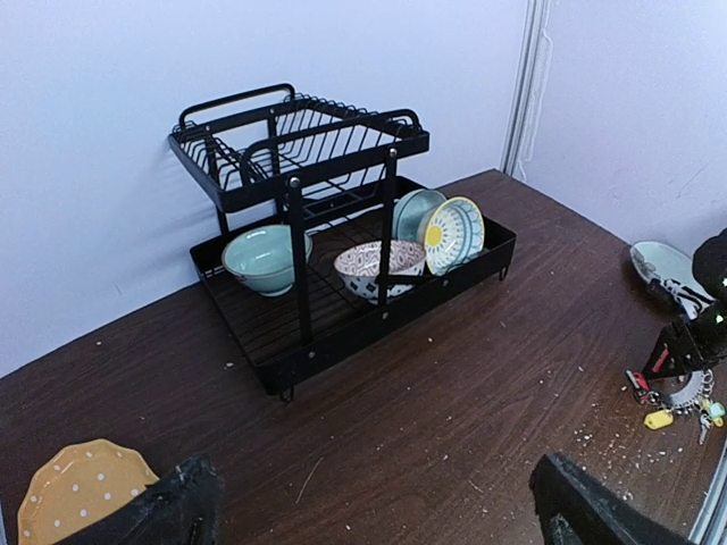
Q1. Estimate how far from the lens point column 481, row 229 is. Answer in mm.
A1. 557

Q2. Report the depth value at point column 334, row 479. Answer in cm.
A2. 33.9

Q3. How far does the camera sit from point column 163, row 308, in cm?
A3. 49.9

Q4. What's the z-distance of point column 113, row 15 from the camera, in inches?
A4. 11.2

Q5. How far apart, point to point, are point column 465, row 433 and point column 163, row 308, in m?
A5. 0.440

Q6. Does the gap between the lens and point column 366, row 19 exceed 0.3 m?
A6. Yep

